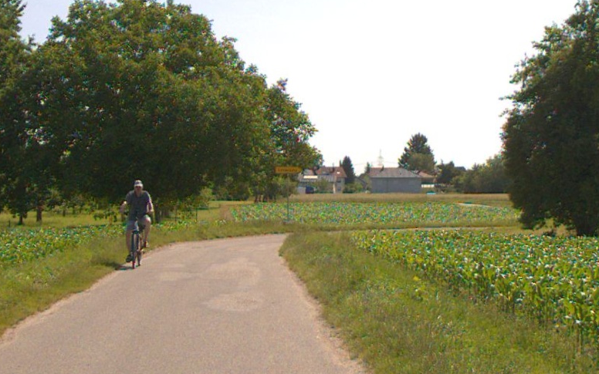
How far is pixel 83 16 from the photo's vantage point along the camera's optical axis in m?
71.0

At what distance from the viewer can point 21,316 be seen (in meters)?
15.6

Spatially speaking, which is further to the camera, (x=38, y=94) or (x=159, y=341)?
(x=38, y=94)

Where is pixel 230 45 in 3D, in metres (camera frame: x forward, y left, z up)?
(71.42, 3.97, 7.71)

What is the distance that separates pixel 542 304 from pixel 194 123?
48.4 m

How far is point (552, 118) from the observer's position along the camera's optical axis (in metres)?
54.5

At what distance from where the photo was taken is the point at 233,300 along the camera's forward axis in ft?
60.1

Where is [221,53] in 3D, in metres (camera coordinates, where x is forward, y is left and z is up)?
(71.36, 4.49, 7.30)

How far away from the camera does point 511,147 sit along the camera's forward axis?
54506mm

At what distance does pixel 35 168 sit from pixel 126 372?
187 ft

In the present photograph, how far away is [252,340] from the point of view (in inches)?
525

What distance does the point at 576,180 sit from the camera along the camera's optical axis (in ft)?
173

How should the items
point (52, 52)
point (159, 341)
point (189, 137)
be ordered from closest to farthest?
point (159, 341), point (189, 137), point (52, 52)

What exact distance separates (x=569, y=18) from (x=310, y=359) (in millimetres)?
44910

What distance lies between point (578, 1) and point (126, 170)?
969 inches

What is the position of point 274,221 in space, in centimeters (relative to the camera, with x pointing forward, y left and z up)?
(6049, 122, -160)

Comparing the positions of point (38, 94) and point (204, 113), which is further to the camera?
point (38, 94)

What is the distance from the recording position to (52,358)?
465 inches

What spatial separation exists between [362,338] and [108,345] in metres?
2.62

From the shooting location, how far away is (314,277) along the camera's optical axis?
71.0 feet

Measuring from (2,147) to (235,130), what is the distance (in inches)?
506

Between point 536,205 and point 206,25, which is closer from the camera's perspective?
point 536,205

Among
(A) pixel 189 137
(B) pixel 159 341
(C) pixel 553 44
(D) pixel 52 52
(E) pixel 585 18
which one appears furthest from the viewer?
(D) pixel 52 52
